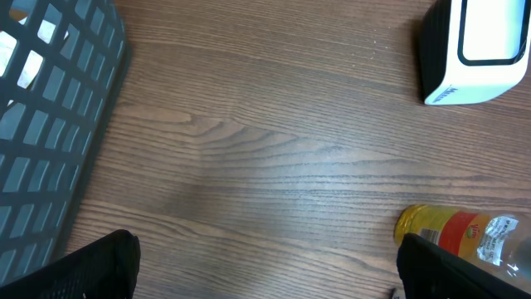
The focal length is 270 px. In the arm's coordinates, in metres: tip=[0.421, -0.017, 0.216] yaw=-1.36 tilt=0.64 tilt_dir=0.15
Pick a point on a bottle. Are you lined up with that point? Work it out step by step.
Bottle: pixel (485, 237)
Where the gripper would land, going straight down: (256, 214)
Offset right in the image ~ 0.170 m
Offset up in the image ~ -0.010 m
Image right, in the arm's axes = (cos(yaw), sin(yaw)) = (cos(-1.36), sin(-1.36)) = (0.209, -0.978)
Image up, in the arm's axes = (-sin(yaw), cos(yaw)) = (0.978, 0.209)
Move = offset right * image right + offset up * image up = 0.170 * (0.209, -0.978) + (-0.010) * (0.978, 0.209) = (0.026, -0.168) m
New position = tip + move = (0.421, -0.017) + (0.026, -0.168) = (0.447, -0.185) m
Length of the move = sqrt(0.026**2 + (-0.168)**2) = 0.170 m
Lined up (within 0.02 m)? 0.170 >= 0.02, so no
